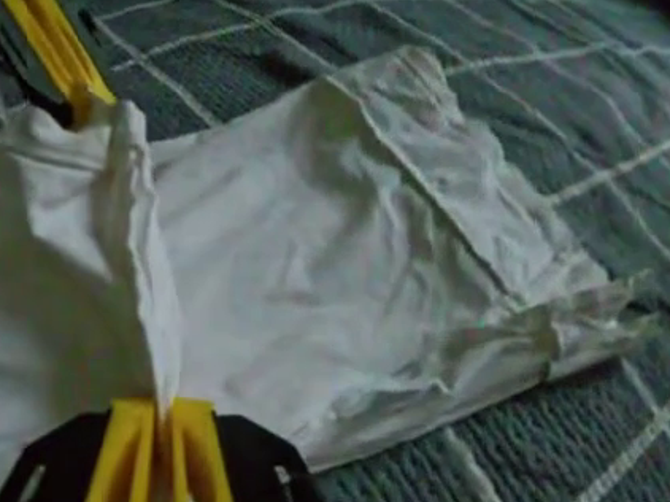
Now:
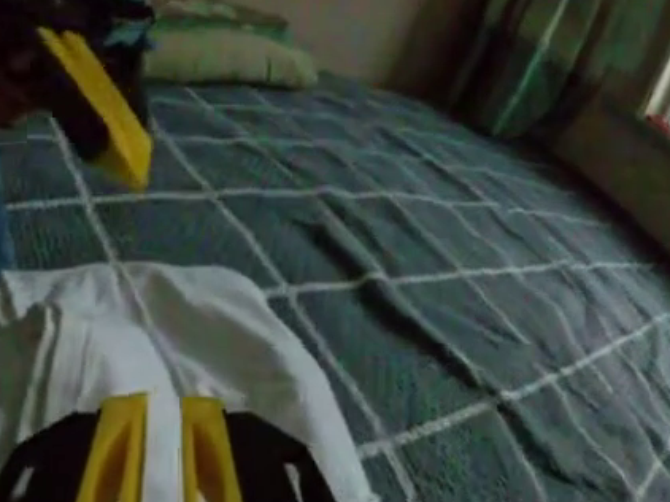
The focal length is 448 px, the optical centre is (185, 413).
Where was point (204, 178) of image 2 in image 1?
[131, 44]
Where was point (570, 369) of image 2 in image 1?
[631, 164]
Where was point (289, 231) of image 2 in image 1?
[232, 68]
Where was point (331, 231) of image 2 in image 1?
[285, 54]
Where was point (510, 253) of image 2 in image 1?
[534, 40]
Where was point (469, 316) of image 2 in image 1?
[480, 113]
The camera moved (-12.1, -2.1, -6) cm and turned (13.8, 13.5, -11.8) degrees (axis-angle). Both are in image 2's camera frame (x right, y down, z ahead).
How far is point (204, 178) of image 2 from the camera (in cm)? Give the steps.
Match in image 1: (131, 44)
Lens distortion: too large to triangulate
Estimated depth ≈ 57.9 cm
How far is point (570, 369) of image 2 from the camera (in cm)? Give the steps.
Match in image 1: (631, 164)
Lens distortion: too large to triangulate
Estimated depth ≈ 50.0 cm
